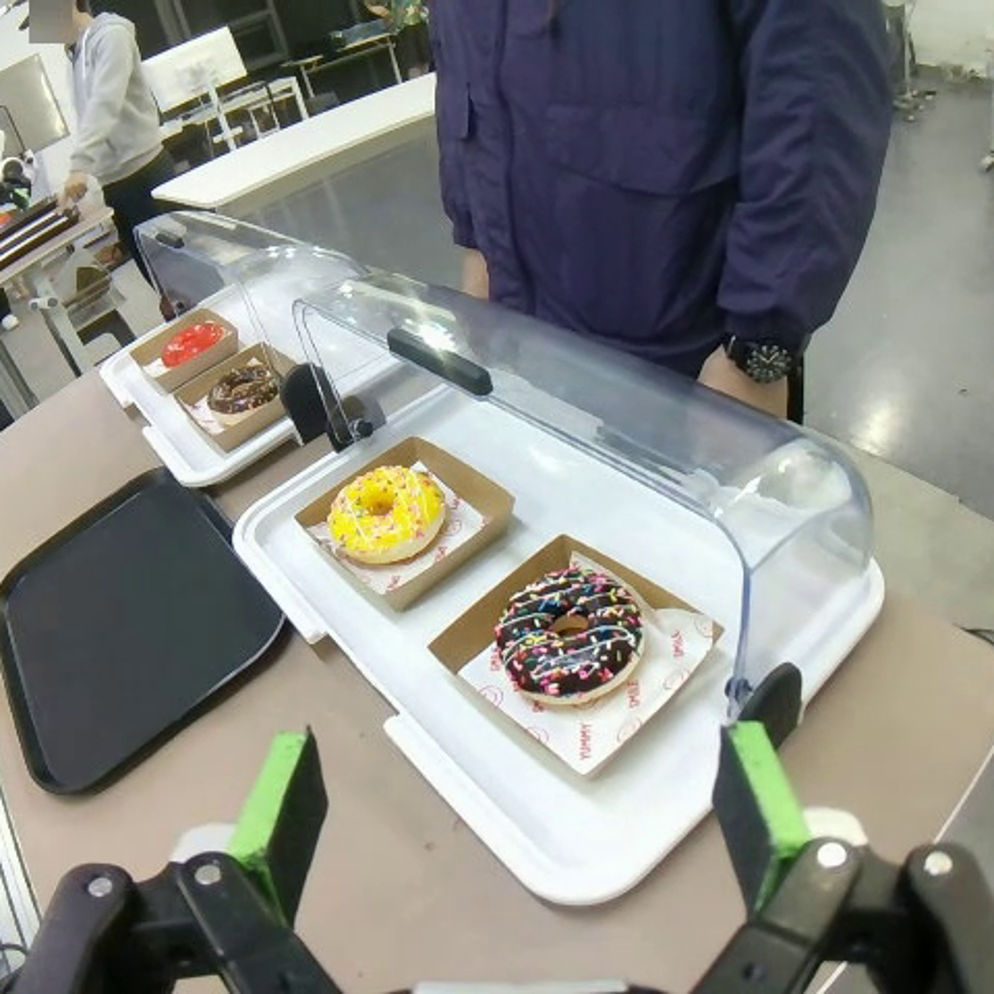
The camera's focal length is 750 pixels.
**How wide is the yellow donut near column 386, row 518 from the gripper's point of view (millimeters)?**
Around 90 millimeters, I'd say.

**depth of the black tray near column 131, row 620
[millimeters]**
Close to 622 millimeters.

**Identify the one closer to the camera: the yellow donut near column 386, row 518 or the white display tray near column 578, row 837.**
The white display tray is nearer.

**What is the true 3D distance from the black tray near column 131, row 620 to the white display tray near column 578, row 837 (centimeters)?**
Roughly 43.9 centimeters in a straight line.

